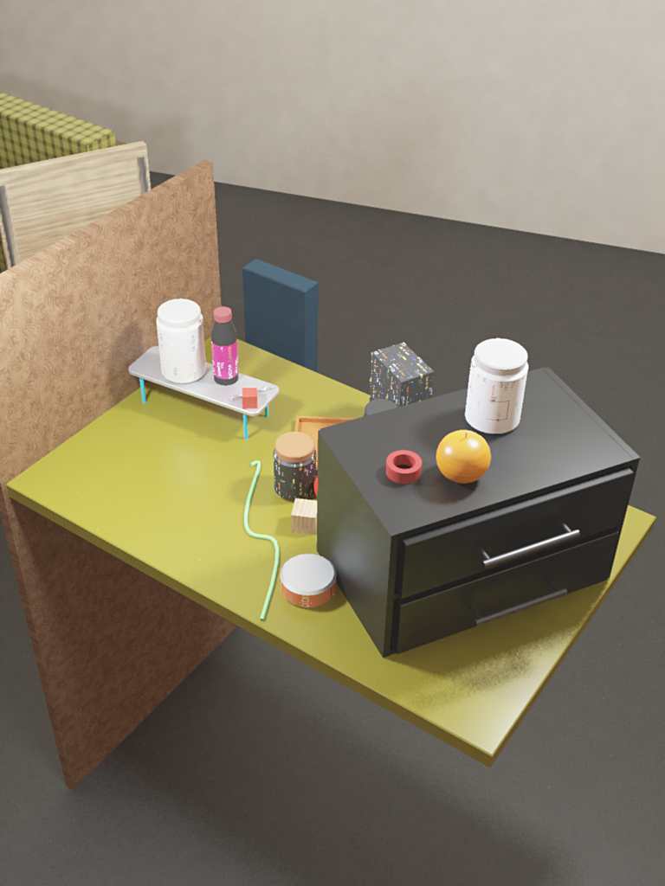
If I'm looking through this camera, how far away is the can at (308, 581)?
The camera is 1.68 m from the can at (308, 581).
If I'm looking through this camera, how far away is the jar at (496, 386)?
The camera is 1.56 m from the jar at (496, 386).
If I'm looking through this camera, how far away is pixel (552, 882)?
The camera is 2.31 m from pixel (552, 882).
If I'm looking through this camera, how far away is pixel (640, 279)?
The camera is 4.13 m from pixel (640, 279).
